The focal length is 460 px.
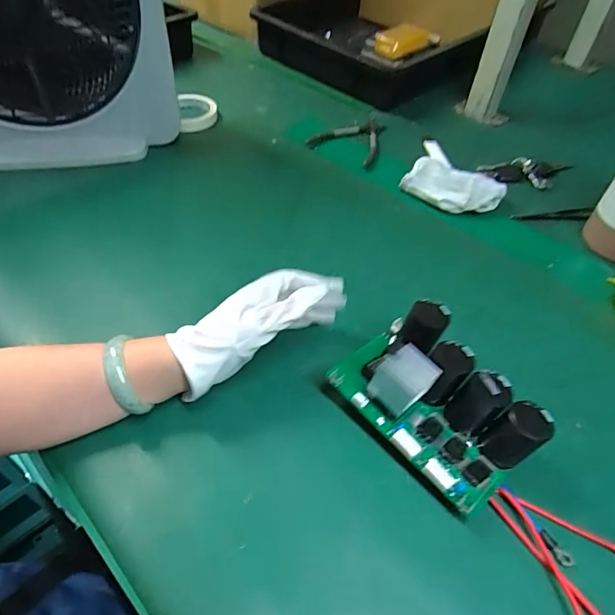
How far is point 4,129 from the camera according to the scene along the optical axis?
0.619 meters

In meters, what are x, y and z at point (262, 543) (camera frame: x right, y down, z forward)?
(-0.035, 0.177, 0.336)

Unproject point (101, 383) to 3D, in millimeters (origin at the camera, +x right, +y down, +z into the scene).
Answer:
(-165, 61, 357)

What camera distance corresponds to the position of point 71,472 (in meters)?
0.359

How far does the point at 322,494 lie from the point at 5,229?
0.519m

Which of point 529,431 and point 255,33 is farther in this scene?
point 255,33

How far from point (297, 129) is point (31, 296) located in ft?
1.533

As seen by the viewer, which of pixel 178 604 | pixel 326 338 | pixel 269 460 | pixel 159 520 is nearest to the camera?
pixel 178 604

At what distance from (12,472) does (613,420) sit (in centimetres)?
75.9

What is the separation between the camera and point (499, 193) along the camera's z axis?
0.629 meters

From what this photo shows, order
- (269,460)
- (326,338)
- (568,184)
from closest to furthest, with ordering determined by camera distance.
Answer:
(269,460), (326,338), (568,184)

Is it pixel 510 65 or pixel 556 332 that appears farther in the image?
pixel 510 65

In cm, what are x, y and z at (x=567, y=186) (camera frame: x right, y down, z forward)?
(37.8, -17.5, 69.9)

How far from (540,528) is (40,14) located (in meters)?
0.738

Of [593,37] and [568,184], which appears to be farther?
[593,37]

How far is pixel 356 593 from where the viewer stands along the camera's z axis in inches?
12.51

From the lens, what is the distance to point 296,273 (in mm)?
428

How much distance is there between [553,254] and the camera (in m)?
0.590

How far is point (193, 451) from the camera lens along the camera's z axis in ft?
1.242

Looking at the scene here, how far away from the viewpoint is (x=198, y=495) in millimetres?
355

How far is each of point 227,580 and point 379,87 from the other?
30.98 inches

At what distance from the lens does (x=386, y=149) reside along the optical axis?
2.399 ft
